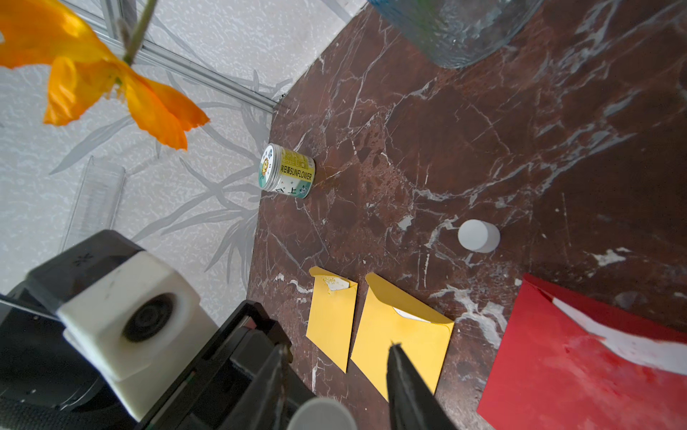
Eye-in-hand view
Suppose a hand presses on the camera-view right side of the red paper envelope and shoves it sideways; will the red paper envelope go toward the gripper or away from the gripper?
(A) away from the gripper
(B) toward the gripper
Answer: (B) toward the gripper
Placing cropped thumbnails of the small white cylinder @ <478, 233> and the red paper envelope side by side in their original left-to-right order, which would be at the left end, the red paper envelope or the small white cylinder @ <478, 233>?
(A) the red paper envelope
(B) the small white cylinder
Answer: (B) the small white cylinder
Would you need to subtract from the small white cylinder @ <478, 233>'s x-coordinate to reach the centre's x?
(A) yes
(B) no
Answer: (A) yes
